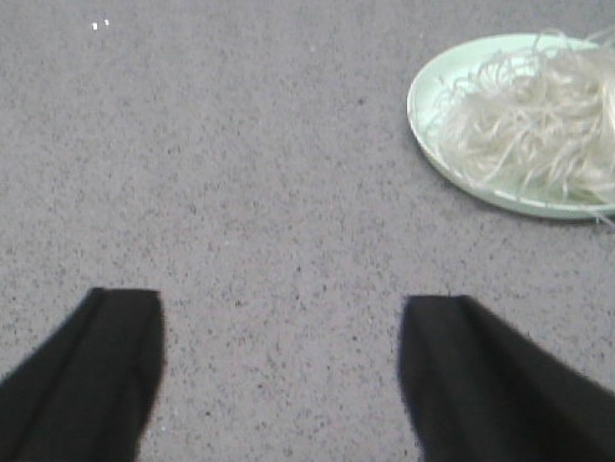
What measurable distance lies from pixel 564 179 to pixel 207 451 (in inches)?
9.66

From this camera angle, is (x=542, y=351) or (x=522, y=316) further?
(x=522, y=316)

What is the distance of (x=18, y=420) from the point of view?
78 mm

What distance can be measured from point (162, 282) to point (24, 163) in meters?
0.16

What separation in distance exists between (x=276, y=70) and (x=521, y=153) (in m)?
0.22

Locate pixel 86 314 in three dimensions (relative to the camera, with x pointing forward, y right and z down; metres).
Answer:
(0.102, -0.037, 0.014)

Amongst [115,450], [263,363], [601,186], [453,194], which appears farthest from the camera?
[453,194]

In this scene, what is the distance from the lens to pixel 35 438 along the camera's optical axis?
7.5 centimetres

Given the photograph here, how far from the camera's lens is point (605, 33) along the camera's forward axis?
50.6 centimetres

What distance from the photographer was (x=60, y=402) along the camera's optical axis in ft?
0.27

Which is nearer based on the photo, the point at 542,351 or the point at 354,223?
the point at 542,351

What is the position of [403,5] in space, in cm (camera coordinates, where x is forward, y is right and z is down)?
(55.3, 8.9, -20.7)

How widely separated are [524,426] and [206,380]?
0.26m

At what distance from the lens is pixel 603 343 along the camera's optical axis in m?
0.33

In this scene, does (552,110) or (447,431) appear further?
(552,110)

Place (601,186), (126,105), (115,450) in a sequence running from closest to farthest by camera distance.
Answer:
(115,450)
(601,186)
(126,105)

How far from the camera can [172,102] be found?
47.4 cm

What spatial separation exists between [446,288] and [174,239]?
0.547 feet

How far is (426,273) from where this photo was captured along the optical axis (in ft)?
1.18

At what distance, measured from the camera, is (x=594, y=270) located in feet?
1.16

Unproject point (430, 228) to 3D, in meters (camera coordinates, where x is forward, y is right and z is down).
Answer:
(0.379, 0.075, -0.002)

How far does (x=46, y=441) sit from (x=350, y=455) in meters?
0.24

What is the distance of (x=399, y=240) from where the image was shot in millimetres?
374
